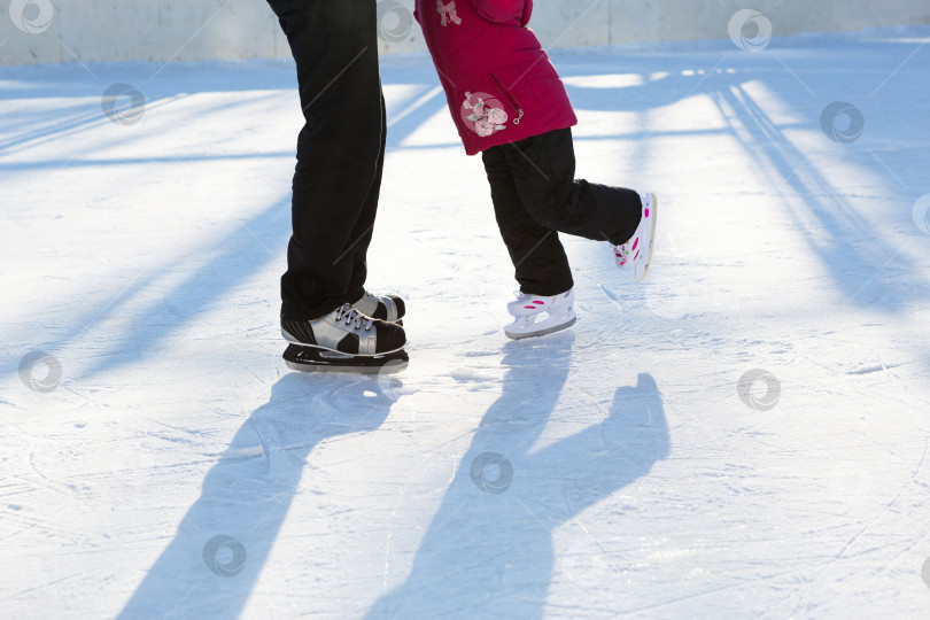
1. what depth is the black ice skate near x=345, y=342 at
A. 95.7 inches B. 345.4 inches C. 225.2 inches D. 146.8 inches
D
